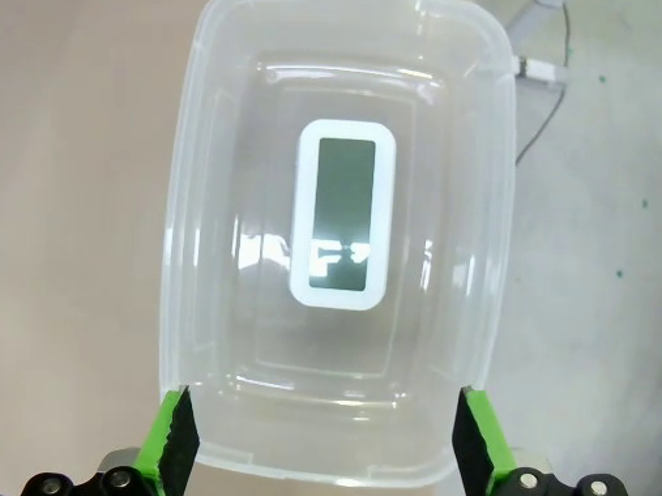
**depth of the surface at (x=575, y=328)
Answer in a sentence.**
The camera is 4.3ft from the surface at (x=575, y=328).

**Depth to the surface at (x=93, y=385), please. Tell me briefly.**
About 1.3ft.

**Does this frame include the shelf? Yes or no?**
No

**Do you have the bin in sight? Yes or no?**
Yes

